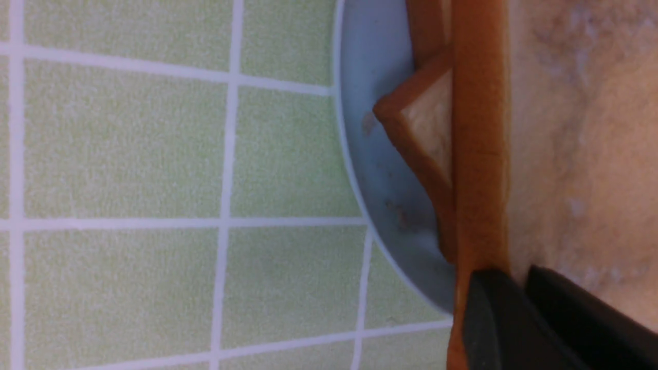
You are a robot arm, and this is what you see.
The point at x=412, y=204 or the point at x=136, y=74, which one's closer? That would be the point at x=136, y=74.
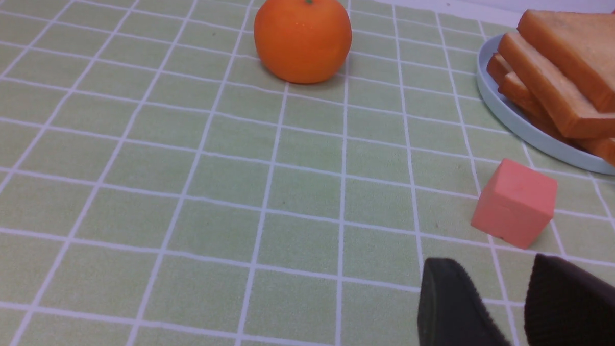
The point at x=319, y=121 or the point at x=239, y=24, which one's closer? That would be the point at x=319, y=121.
